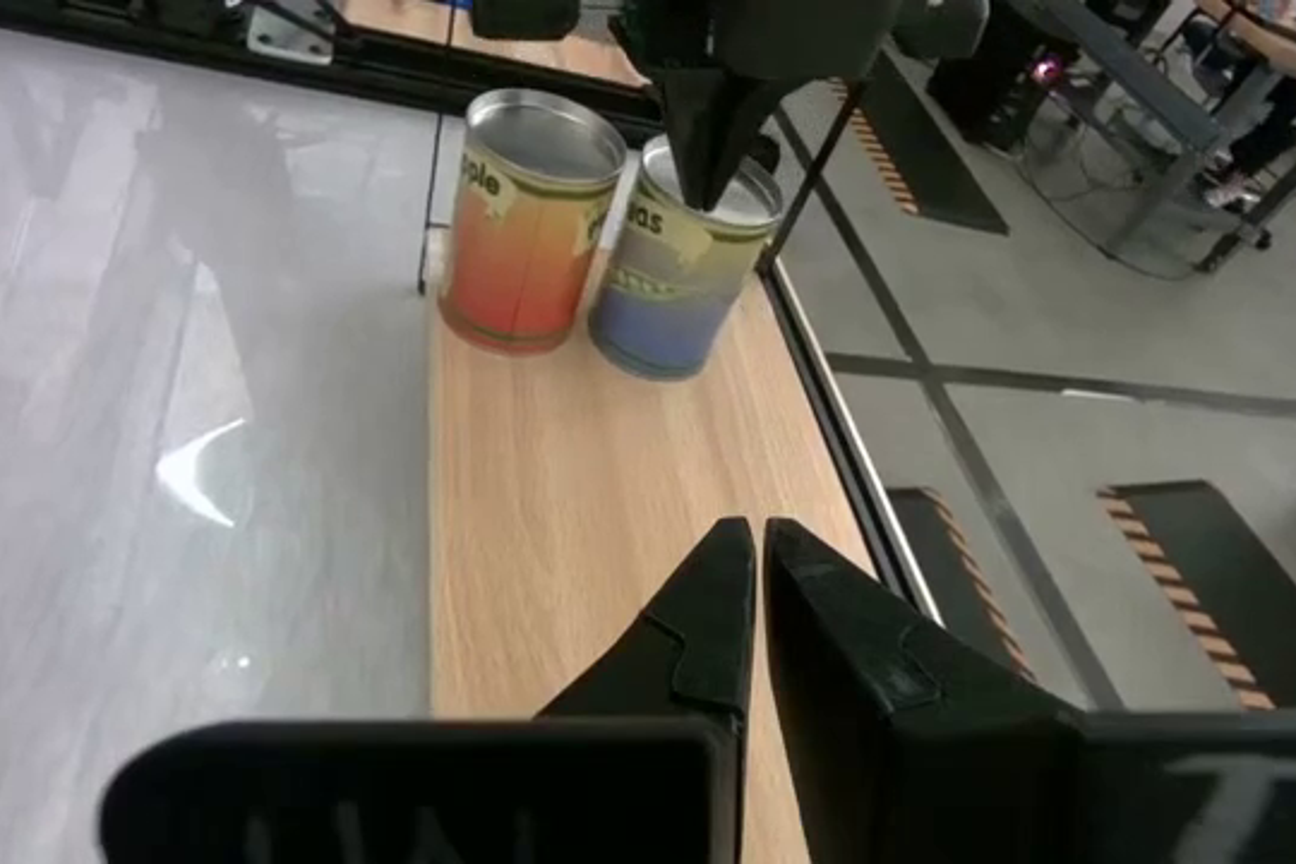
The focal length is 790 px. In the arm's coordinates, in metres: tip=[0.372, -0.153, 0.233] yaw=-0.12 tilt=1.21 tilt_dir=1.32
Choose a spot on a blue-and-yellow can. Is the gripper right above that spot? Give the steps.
Blue-and-yellow can: at (673, 260)
Spot straight below the gripper: below the picture
Error right in the picture ≈ 0.010 m
Error up in the picture ≈ 0.236 m
Picture right, in the arm's axes = (cos(yaw), sin(yaw)) = (cos(-0.12), sin(-0.12)) = (0.993, -0.120)
Picture up, in the arm's axes = (-sin(yaw), cos(yaw)) = (0.120, 0.993)
Move = error right × picture right + error up × picture up = 0.010 × (0.993, -0.120) + 0.236 × (0.120, 0.993) = (0.038, 0.233) m
New position = tip + move = (0.372, -0.153) + (0.038, 0.233) = (0.410, 0.080) m
Distance to move = √(0.038² + 0.233²) = 0.236 m
Lined up (within 0.02 m)? 0.236 ≥ 0.02, so no
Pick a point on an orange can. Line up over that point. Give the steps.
Orange can: at (512, 222)
Spot straight below the gripper: below the picture
Error right in the picture ≈ -0.059 m
Error up in the picture ≈ 0.223 m
Picture right, in the arm's axes = (cos(yaw), sin(yaw)) = (cos(-0.12), sin(-0.12)) = (0.993, -0.120)
Picture up, in the arm's axes = (-sin(yaw), cos(yaw)) = (0.120, 0.993)
Move = error right × picture right + error up × picture up = -0.059 × (0.993, -0.120) + 0.223 × (0.120, 0.993) = (-0.032, 0.229) m
New position = tip + move = (0.372, -0.153) + (-0.032, 0.229) = (0.340, 0.076) m
Distance to move = √((-0.032)² + 0.229²) = 0.231 m
Lined up to begin with (within 0.02 m)? 0.231 ≥ 0.02, so no
